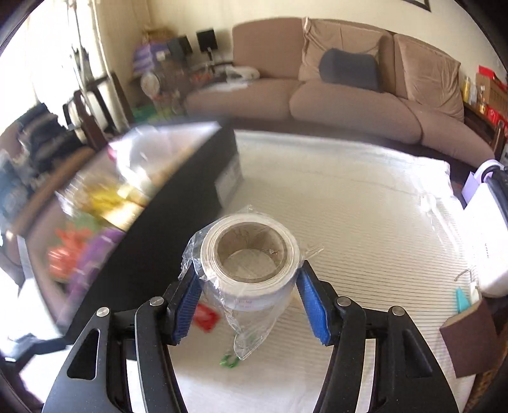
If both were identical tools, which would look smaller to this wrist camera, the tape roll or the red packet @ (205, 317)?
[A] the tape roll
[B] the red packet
[B] the red packet
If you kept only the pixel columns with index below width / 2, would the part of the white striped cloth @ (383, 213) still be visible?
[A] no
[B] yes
[A] no
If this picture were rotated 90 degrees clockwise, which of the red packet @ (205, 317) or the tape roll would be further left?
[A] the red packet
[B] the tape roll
[A] the red packet
